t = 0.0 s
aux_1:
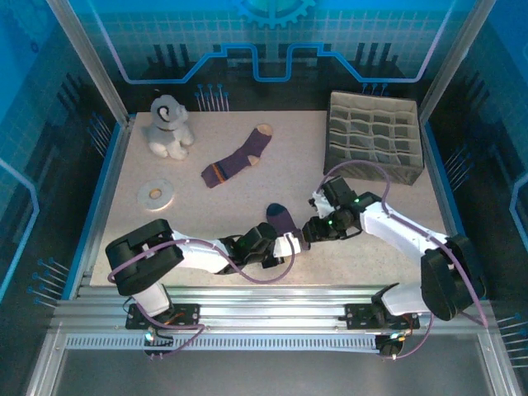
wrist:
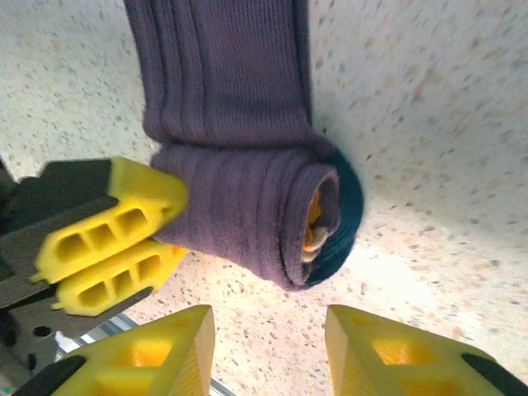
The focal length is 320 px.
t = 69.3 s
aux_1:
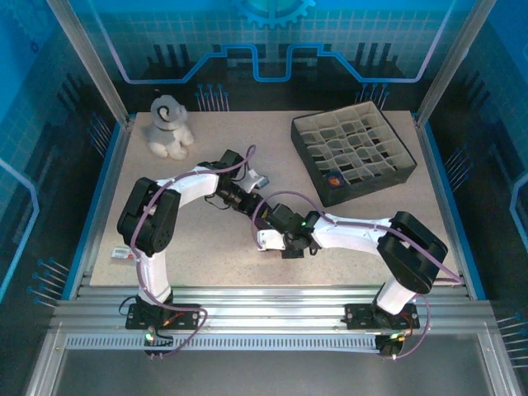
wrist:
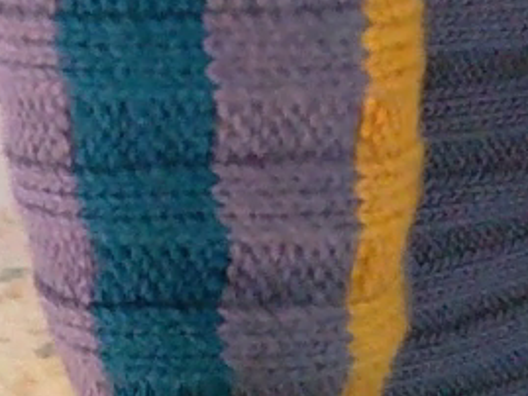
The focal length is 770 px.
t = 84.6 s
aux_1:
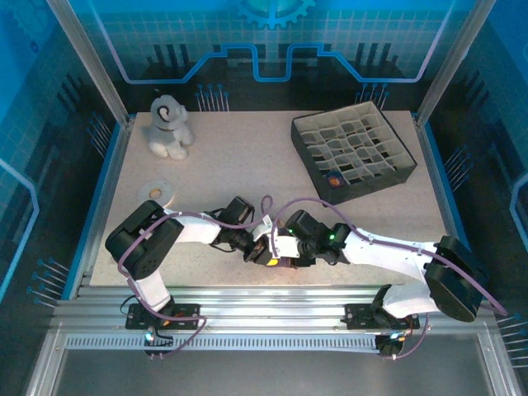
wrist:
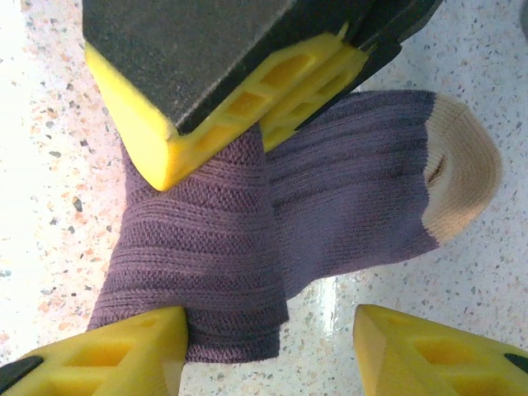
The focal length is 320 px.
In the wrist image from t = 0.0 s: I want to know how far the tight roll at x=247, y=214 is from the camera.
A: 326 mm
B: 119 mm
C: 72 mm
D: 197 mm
B

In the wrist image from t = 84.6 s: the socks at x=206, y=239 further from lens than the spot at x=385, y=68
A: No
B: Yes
A

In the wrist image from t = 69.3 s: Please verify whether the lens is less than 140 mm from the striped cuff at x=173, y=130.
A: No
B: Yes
B

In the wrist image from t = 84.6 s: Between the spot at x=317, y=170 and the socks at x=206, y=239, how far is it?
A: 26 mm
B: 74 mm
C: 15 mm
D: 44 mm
B

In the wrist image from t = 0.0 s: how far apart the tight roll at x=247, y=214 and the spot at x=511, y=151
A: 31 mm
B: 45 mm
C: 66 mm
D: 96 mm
D

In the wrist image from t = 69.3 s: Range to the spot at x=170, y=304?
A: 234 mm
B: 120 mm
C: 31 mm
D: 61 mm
D

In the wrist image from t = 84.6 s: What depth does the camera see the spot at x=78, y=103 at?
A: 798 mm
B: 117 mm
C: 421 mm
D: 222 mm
B

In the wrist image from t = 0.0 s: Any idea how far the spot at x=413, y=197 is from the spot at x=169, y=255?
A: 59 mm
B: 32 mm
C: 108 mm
C

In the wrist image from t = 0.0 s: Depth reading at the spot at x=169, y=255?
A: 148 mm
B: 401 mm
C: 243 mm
A

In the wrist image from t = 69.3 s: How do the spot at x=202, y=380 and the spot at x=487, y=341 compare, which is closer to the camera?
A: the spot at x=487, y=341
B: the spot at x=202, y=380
B

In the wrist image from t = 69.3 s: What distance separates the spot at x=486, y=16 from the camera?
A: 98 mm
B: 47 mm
A

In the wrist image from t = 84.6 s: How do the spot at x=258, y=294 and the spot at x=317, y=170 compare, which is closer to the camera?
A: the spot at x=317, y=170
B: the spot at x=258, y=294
B

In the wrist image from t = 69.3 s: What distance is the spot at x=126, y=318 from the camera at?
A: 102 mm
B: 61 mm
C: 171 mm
B

